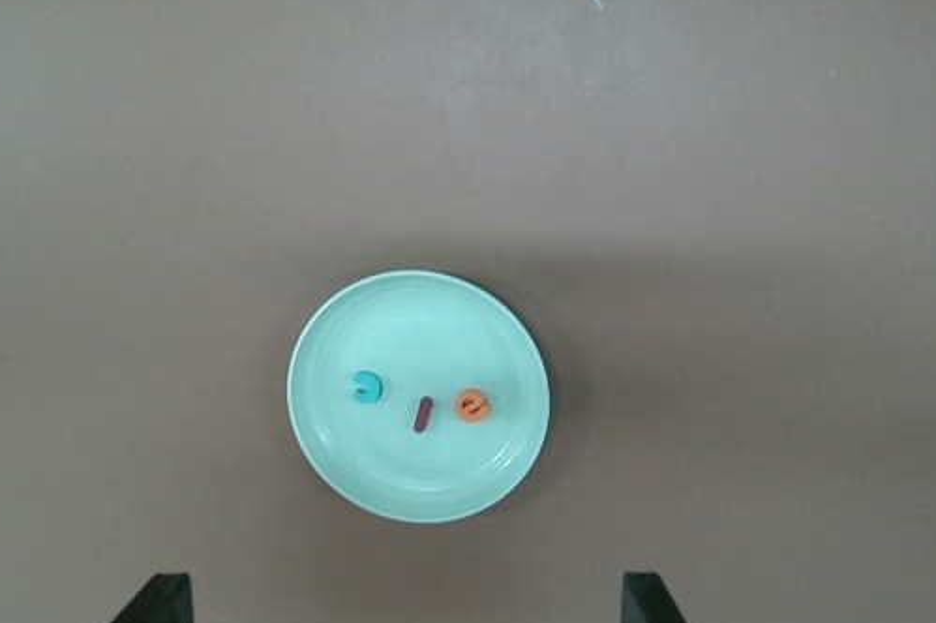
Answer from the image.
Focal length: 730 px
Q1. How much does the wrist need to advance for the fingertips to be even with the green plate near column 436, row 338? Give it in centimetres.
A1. Roughly 38.5 cm

